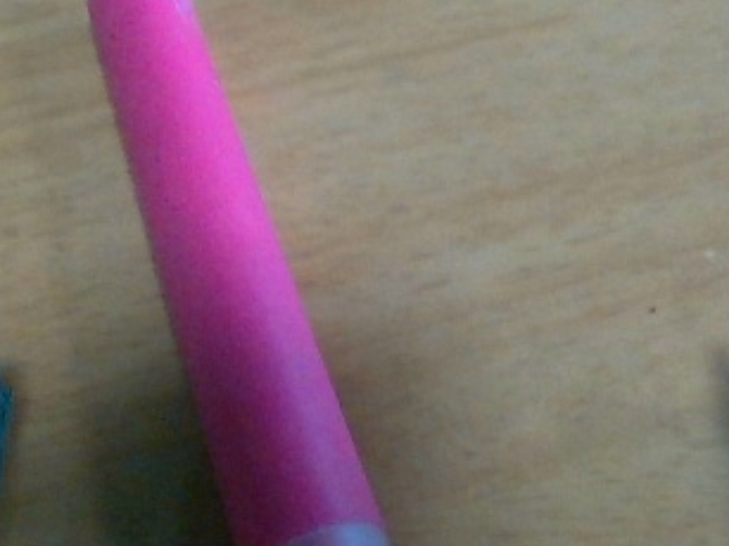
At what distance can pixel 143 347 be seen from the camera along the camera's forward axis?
0.12 metres

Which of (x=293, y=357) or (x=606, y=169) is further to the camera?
(x=606, y=169)

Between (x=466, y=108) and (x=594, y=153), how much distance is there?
1.9 cm

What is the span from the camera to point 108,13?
0.415ft

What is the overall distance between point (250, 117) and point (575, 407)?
0.193ft

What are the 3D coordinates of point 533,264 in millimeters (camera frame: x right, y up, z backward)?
(21, 1, -123)

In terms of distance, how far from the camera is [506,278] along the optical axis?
12.2 cm

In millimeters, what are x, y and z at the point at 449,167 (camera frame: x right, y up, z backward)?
(12, 15, -130)

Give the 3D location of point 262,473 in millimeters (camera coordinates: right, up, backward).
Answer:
(-10, -19, -94)

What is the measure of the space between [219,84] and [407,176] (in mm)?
28

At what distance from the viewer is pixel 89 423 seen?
11.0 cm

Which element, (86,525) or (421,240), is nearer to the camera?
(86,525)

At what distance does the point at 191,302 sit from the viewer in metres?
0.10

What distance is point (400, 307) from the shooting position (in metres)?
0.12

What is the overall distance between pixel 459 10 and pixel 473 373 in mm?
61

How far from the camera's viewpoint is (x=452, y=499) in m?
0.11

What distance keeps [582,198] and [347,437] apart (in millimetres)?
50

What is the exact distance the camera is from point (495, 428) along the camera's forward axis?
11.2 cm

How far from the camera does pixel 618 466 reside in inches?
4.34
